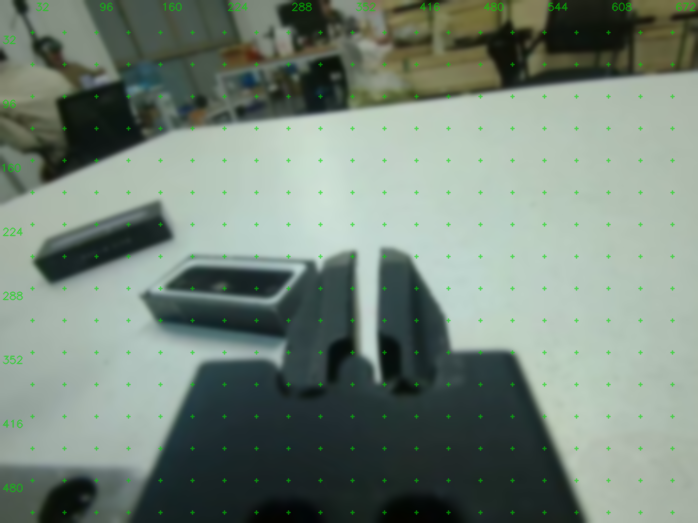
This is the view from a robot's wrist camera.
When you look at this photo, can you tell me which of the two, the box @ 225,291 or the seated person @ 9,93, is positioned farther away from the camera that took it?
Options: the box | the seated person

the seated person

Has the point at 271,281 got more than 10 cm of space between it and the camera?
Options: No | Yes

Yes

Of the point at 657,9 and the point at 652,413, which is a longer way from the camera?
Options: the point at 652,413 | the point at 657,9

the point at 657,9

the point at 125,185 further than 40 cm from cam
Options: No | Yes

Yes

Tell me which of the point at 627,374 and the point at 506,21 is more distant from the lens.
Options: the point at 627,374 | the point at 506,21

the point at 506,21

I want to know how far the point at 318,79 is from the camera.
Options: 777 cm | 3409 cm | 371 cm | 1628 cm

371 cm

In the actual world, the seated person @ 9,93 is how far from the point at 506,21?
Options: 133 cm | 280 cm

280 cm

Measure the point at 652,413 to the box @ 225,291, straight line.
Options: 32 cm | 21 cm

21 cm

